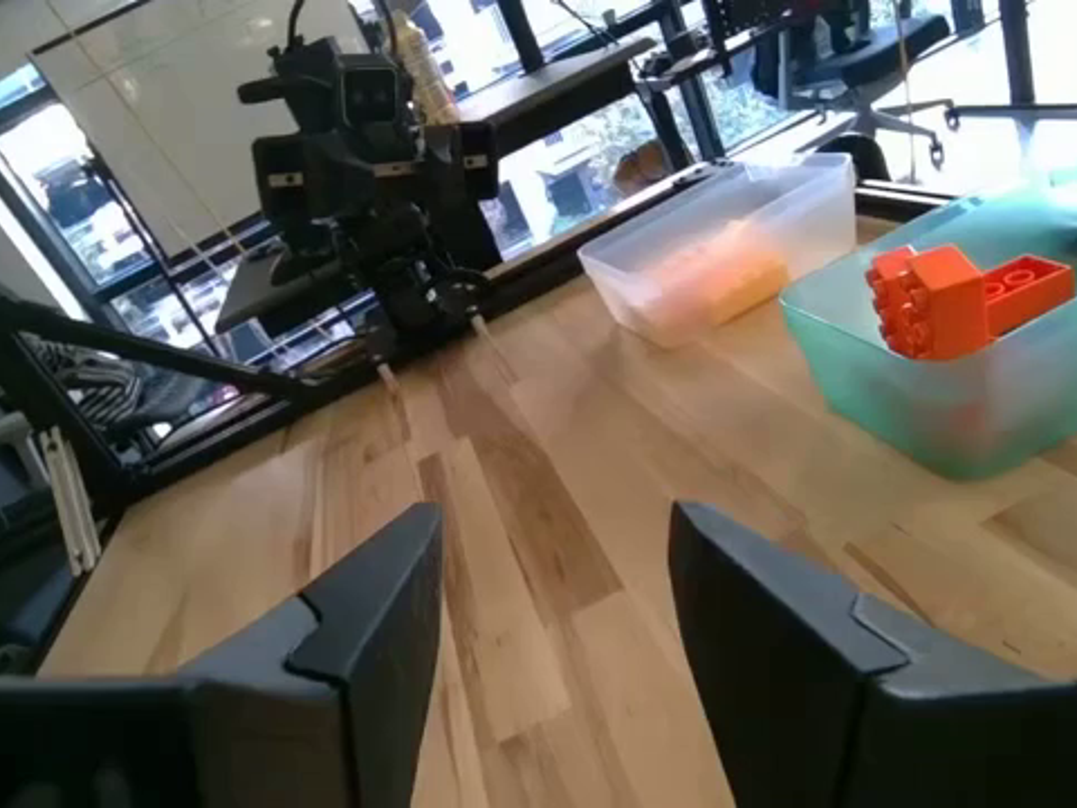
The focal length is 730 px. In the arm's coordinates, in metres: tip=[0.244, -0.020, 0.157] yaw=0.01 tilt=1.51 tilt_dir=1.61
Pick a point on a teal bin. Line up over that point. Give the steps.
Teal bin: at (972, 411)
Spot straight below the gripper: below the picture
Error right in the picture: about 0.137 m
Error up in the picture: about 0.169 m
Picture right, in the arm's axes = (cos(yaw), sin(yaw)) = (cos(0.01), sin(0.01)) = (1.000, 0.010)
Picture up, in the arm's axes = (-sin(yaw), cos(yaw)) = (-0.010, 1.000)
Move = error right * picture right + error up * picture up = 0.137 * (1.000, 0.010) + 0.169 * (-0.010, 1.000) = (0.135, 0.170) m
Goal = tip + move = (0.244, -0.020) + (0.135, 0.170) = (0.379, 0.150) m
Length of the move = sqrt(0.135^2 + 0.170^2) = 0.217 m
Lined up already (within 0.02 m)? 0.217 >= 0.02, so no
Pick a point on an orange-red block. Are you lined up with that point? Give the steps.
Orange-red block: at (1033, 281)
Spot straight below the gripper: below the picture
Error right in the picture: about 0.228 m
Error up in the picture: about 0.278 m
Picture right, in the arm's axes = (cos(yaw), sin(yaw)) = (cos(0.01), sin(0.01)) = (1.000, 0.010)
Picture up, in the arm's axes = (-sin(yaw), cos(yaw)) = (-0.010, 1.000)
Move = error right * picture right + error up * picture up = 0.228 * (1.000, 0.010) + 0.278 * (-0.010, 1.000) = (0.225, 0.280) m
Goal = tip + move = (0.244, -0.020) + (0.225, 0.280) = (0.469, 0.260) m
Length of the move = sqrt(0.225^2 + 0.280^2) = 0.359 m
Lined up (within 0.02 m)? 0.359 >= 0.02, so no
